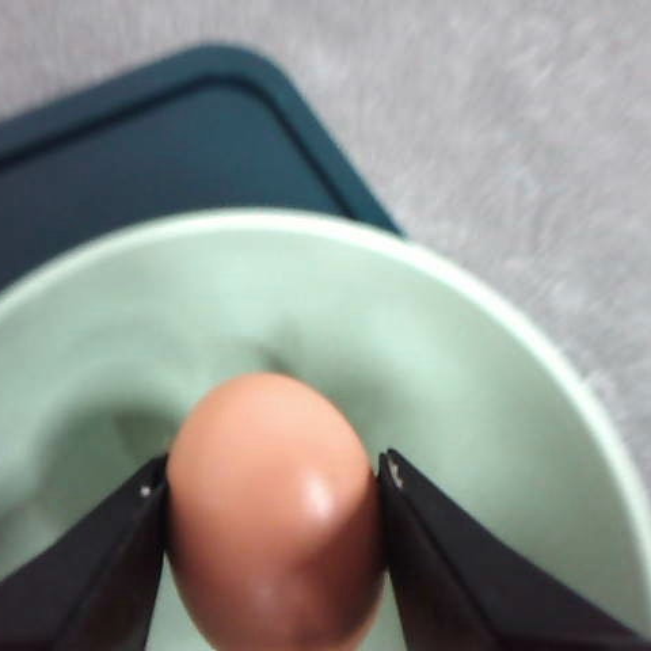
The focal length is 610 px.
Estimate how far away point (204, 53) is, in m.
0.205
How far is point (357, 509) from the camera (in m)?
0.109
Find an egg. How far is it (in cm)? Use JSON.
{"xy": [277, 541], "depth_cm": 10.2}
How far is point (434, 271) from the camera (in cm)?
12.7
